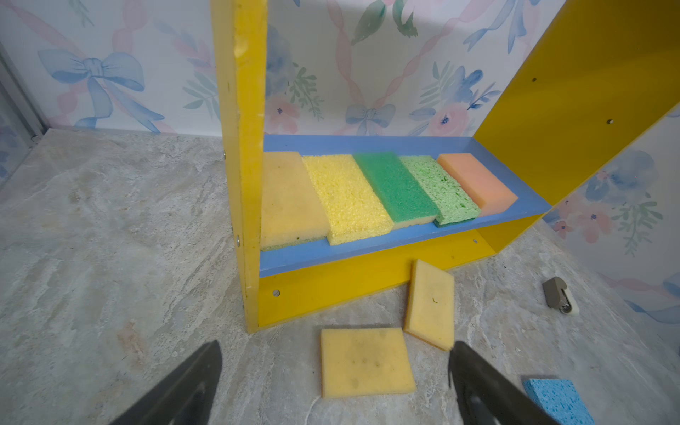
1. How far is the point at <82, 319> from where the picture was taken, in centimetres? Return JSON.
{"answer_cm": 27.2}
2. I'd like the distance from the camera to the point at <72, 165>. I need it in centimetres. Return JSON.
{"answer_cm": 40.0}
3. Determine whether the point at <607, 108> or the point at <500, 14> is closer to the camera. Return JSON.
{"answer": "point at <607, 108>"}
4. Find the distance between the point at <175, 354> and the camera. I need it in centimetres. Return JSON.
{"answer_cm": 27.3}
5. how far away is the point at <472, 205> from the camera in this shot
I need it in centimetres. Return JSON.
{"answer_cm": 31.7}
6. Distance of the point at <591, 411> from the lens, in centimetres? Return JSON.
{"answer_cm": 35.1}
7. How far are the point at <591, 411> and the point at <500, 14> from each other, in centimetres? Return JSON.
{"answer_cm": 73.3}
